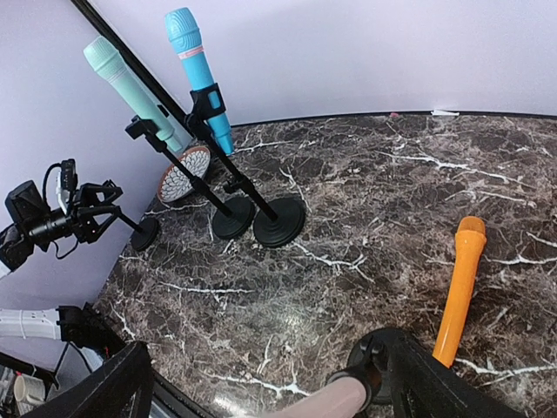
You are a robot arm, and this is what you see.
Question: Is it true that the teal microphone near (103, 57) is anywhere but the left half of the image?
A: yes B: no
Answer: B: no

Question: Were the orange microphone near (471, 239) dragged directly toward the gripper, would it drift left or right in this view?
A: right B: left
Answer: B: left

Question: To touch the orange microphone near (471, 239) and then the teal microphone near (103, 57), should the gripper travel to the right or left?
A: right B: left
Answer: B: left

